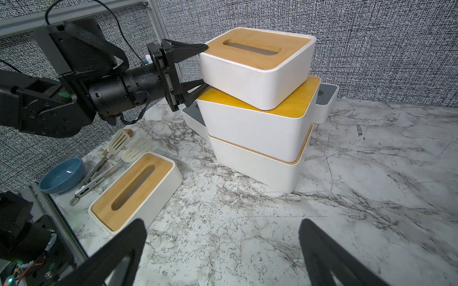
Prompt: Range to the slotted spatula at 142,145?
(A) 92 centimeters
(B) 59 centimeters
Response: B

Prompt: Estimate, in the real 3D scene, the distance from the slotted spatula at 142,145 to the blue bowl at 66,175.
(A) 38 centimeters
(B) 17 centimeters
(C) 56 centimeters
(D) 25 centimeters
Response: D

